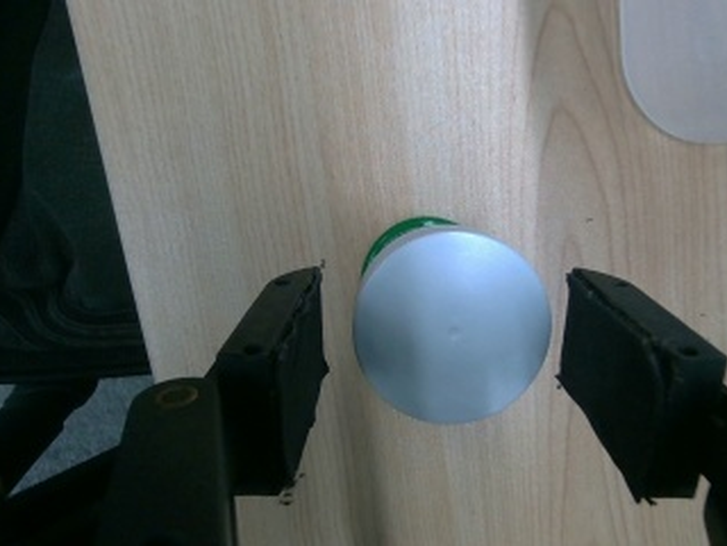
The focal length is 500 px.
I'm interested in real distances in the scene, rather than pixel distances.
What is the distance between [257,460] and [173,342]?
0.300ft

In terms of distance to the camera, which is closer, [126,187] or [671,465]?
[671,465]

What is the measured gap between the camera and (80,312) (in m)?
0.265

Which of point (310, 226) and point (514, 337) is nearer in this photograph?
point (514, 337)

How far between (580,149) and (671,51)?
38mm

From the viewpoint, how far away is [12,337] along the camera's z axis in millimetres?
313

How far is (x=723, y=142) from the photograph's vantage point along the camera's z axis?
5.49 inches

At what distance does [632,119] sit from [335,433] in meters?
0.132

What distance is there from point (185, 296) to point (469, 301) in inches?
3.69

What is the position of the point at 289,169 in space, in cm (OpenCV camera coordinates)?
(-2.1, -3.0, 14.5)

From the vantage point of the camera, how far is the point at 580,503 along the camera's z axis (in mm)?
162

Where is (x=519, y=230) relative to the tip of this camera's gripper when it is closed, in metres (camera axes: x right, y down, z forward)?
(0.030, -0.019, 0.035)

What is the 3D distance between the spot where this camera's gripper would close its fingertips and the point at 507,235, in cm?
4.7

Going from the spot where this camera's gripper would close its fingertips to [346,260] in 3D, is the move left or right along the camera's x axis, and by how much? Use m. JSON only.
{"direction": "left", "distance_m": 0.022}

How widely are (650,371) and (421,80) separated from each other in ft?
0.337

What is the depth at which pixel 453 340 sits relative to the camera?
0.314ft

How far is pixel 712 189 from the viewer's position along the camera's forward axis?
0.143 metres

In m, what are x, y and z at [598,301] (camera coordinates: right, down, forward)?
(0.041, 0.005, 0.084)

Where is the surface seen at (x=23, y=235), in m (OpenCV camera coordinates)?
(-0.157, -0.017, 0.241)

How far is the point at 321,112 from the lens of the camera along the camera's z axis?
142 mm

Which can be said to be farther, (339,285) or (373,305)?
(339,285)

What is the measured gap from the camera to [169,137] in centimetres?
14.5

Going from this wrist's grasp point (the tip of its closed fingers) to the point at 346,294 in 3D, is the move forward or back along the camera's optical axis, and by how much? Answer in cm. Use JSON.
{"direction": "forward", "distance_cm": 4.0}

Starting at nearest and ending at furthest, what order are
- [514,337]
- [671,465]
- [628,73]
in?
[671,465] < [514,337] < [628,73]

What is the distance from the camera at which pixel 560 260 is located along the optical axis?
0.484ft

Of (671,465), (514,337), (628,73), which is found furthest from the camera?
(628,73)

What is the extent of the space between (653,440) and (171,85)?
0.469 ft
